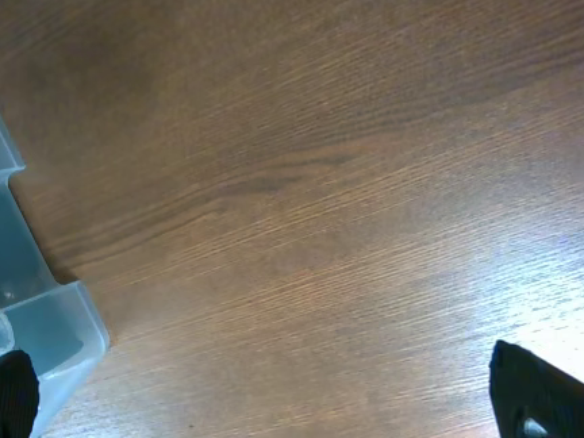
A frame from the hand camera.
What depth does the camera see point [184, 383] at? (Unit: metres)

0.359 metres from the camera.

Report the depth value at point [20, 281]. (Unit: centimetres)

About 31.9 centimetres from the camera.

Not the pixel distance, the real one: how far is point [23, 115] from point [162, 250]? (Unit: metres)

Close to 0.159 metres.

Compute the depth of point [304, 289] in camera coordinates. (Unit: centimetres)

I'd say 33.5 centimetres.

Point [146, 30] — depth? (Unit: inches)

It's roughly 12.3 inches from the lens.

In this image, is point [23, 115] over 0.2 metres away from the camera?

Yes

